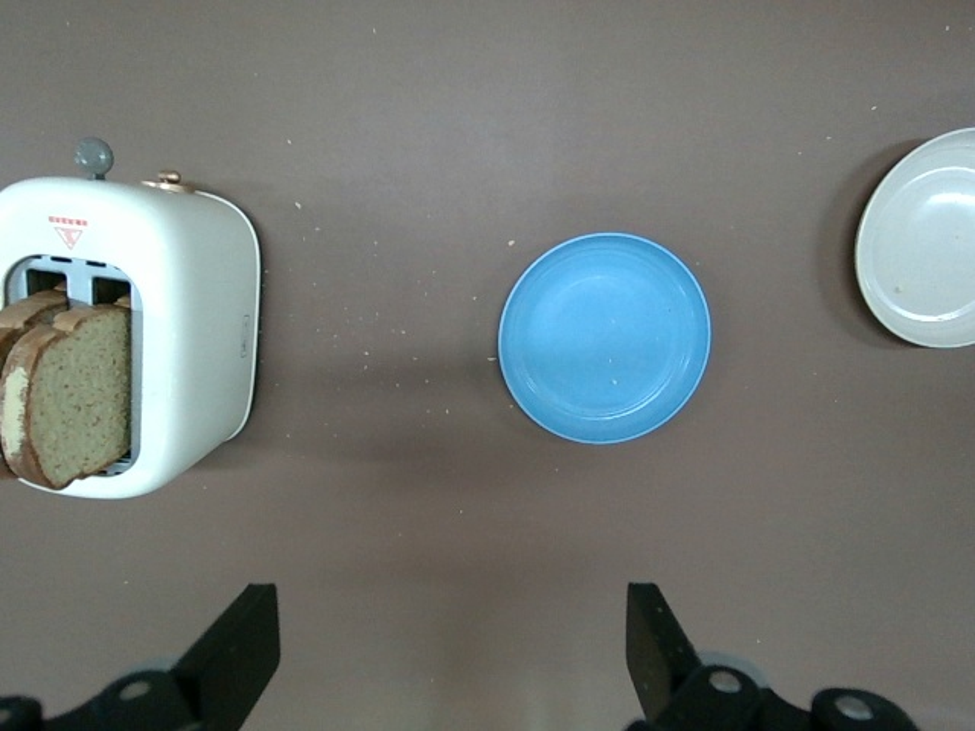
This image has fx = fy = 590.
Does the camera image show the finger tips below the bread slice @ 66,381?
yes

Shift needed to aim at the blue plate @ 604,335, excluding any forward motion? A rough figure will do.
12 cm right, 6 cm up

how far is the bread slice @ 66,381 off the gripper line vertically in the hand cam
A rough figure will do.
4 cm up

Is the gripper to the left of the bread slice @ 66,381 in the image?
no

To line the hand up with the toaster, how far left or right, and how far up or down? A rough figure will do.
21 cm left, 13 cm up

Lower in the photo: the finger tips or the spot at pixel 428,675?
the spot at pixel 428,675

